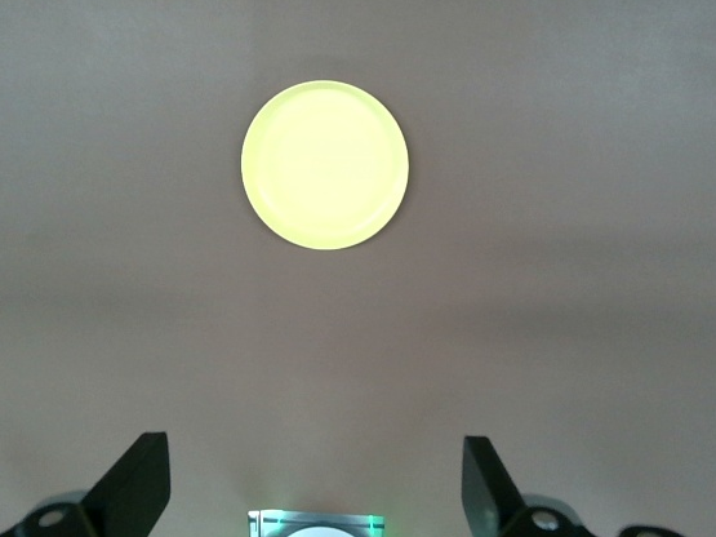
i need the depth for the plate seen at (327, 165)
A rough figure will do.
That's 22 inches.

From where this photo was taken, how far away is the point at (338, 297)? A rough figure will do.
Depth: 24 inches.

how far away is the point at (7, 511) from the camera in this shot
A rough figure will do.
Roughly 28 inches.

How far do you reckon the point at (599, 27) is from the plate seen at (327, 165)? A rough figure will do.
~13 inches

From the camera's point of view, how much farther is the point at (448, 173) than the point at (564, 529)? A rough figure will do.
by 18 inches

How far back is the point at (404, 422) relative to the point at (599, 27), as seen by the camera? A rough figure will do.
6 inches.

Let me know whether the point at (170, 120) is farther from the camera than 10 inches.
yes

